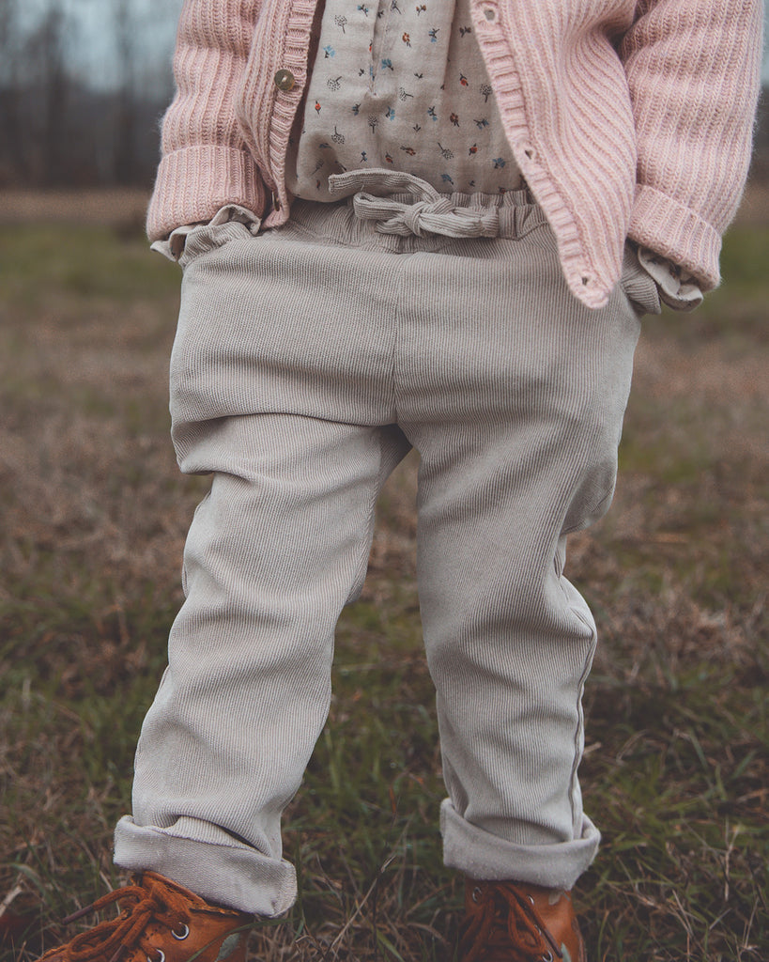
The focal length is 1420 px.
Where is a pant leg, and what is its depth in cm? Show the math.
Location: (259, 553)
Edges: (211, 894), (308, 245)
Apparent size = √((308 - 211)² + (894 - 245)²) = 656 px
Actual size ≈ 40.9 cm
Depth = focal length · actual size / apparent size = 1420 · 40.9 / 656 = 88.5 cm
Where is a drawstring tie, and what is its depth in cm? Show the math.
Location: (415, 211)
Edges: (329, 183), (498, 231)
Apparent size = √((498 - 329)² + (231 - 183)²) = 176 px
Actual size ≈ 11.1 cm
Depth = focal length · actual size / apparent size = 1420 · 11.1 / 176 = 89.6 cm
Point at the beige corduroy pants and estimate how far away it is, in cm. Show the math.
Location: (306, 503)
Edges: (277, 912), (455, 196)
Apparent size = √((455 - 277)² + (912 - 196)²) = 738 px
Actual size ≈ 46.5 cm
Depth = focal length · actual size / apparent size = 1420 · 46.5 / 738 = 89.5 cm
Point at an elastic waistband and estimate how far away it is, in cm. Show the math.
Location: (410, 211)
Edges: (291, 209), (543, 215)
Apparent size = √((543 - 291)² + (215 - 209)²) = 252 px
Actual size ≈ 16.0 cm
Depth = focal length · actual size / apparent size = 1420 · 16.0 / 252 = 90.2 cm
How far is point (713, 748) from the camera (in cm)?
121.5
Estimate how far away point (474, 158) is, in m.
0.897
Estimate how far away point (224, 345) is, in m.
0.900
